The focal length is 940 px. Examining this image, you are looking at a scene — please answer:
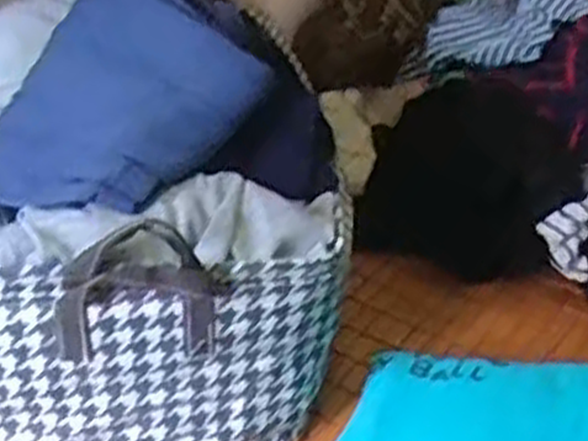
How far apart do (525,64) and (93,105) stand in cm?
56.4

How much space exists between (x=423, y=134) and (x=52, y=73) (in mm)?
489

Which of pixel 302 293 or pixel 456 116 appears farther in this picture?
pixel 456 116

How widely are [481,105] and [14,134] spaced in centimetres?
52.4

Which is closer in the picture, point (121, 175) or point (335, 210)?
point (121, 175)

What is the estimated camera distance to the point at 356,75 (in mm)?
1073

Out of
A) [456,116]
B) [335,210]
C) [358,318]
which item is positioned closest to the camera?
[335,210]

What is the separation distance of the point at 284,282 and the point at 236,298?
0.114ft

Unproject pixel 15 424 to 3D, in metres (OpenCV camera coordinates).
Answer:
(-0.204, 0.149, 0.681)

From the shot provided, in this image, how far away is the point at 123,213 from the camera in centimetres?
62.3

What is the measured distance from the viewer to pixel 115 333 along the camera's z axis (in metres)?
0.642

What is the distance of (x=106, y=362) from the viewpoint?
2.132ft

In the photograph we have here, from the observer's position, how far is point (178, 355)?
2.157ft

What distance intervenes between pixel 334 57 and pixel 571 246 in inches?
14.17

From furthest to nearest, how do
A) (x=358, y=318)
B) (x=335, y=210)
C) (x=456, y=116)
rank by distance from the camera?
(x=456, y=116) > (x=358, y=318) > (x=335, y=210)

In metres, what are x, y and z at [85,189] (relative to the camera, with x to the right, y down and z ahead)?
(-0.135, -0.020, 0.619)

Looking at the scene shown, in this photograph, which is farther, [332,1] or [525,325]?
[332,1]

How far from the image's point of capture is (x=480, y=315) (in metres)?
0.886

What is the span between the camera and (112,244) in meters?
0.600

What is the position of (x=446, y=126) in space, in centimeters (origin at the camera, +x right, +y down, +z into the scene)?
(16.7, -10.2, 103.2)

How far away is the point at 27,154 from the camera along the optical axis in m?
0.654

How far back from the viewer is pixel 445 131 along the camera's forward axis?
3.392 ft

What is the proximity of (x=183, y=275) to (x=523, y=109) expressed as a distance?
50.0 cm
